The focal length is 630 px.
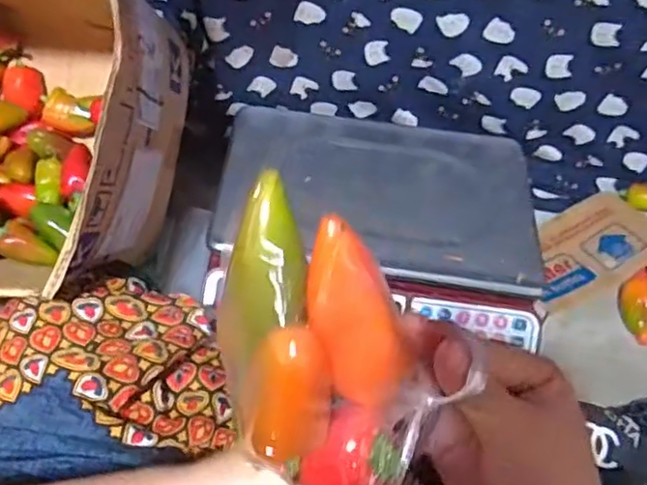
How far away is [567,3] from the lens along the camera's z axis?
2.283ft

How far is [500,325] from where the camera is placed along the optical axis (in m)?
0.668

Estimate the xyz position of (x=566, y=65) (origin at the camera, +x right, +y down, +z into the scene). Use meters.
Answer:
(0.270, -0.201, 0.757)

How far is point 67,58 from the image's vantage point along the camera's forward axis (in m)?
0.735

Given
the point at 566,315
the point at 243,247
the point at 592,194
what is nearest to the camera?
the point at 243,247

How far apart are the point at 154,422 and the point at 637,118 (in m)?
0.682

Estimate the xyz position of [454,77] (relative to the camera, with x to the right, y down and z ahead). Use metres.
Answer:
(0.148, -0.192, 0.765)

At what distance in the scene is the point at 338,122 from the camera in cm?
81.6

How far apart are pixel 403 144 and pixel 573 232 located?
0.787 feet

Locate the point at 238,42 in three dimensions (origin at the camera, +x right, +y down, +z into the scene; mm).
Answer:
(-98, -223, 705)

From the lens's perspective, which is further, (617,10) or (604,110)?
(604,110)

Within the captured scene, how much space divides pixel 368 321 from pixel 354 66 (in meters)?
0.557

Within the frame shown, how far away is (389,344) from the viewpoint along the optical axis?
0.255 meters

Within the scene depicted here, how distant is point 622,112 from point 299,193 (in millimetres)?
398

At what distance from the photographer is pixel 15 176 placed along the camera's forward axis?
64.3cm

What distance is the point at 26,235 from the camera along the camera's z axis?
620mm

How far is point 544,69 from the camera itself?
75.9 cm

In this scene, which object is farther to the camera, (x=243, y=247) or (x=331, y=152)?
(x=331, y=152)

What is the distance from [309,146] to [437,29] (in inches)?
8.18

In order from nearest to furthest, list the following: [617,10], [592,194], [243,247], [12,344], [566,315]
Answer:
[243,247]
[12,344]
[617,10]
[566,315]
[592,194]

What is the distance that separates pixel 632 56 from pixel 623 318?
29.6 cm

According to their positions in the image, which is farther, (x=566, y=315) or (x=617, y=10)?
(x=566, y=315)

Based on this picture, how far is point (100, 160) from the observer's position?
1.459 ft
